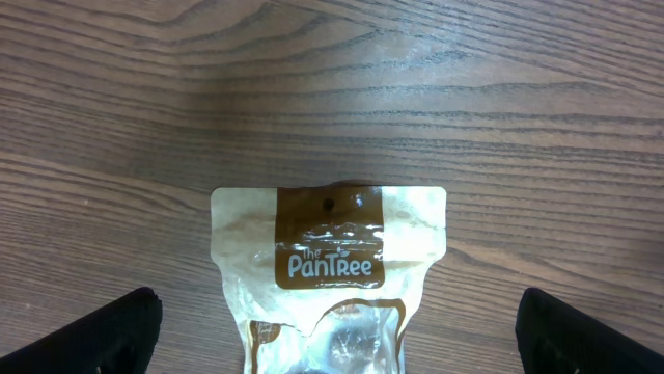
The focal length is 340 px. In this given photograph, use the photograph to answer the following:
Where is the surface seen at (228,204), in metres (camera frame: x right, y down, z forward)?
(-0.070, 0.011, 0.225)

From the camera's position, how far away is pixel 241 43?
197 millimetres

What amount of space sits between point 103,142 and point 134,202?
4.2 cm

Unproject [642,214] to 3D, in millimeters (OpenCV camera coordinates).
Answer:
(216, 18, 232)

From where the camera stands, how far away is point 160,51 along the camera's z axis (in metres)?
0.198

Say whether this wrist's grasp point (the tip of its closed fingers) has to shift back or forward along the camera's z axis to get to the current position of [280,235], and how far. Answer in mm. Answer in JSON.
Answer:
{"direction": "forward", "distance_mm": 119}

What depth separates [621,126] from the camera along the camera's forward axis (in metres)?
0.214

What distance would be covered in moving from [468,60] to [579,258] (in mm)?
166

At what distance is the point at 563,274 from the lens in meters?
0.246

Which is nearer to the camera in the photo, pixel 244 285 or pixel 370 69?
pixel 370 69

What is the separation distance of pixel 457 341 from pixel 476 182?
13.1 cm

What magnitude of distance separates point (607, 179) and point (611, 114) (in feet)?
0.142

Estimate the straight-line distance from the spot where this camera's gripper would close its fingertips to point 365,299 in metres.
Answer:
0.128

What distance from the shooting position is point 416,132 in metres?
0.214

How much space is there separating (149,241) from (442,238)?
0.664ft

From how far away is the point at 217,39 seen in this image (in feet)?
0.645

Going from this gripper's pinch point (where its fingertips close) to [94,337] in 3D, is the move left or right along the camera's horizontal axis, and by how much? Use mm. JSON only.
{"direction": "left", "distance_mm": 48}

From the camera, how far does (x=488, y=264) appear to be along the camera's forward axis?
0.798 ft

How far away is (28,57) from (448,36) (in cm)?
24.9

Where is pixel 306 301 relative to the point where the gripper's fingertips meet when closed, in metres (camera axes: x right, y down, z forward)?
(-0.016, 0.041, 0.125)

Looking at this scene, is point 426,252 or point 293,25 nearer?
point 293,25

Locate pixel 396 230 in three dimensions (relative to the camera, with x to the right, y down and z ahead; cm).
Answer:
(4.1, 2.7, 21.8)

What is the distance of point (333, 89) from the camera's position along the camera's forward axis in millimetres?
206

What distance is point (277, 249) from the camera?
0.213 m

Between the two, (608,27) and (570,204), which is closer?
(608,27)
